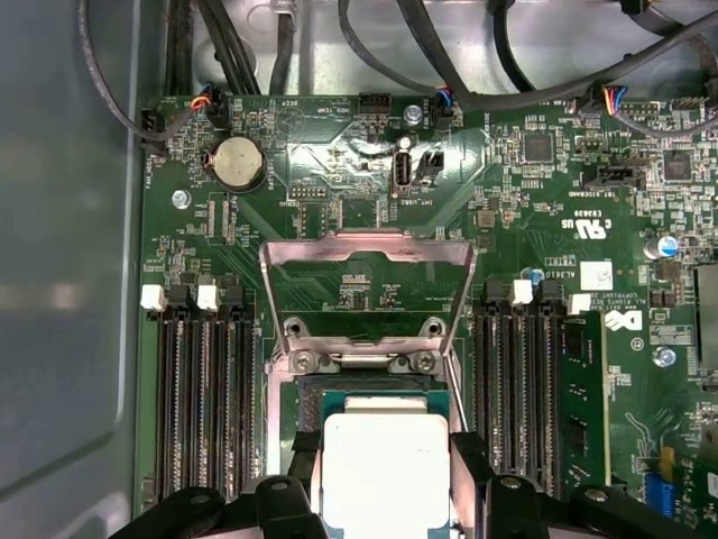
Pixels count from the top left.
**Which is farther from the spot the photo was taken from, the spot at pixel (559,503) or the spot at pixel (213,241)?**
the spot at pixel (213,241)

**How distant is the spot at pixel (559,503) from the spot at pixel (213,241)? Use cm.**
14.6 cm

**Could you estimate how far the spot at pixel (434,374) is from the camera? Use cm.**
17.1 cm

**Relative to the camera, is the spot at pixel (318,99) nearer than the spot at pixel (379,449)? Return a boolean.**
false

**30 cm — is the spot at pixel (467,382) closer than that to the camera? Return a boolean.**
true

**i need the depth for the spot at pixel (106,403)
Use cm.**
15.9 cm

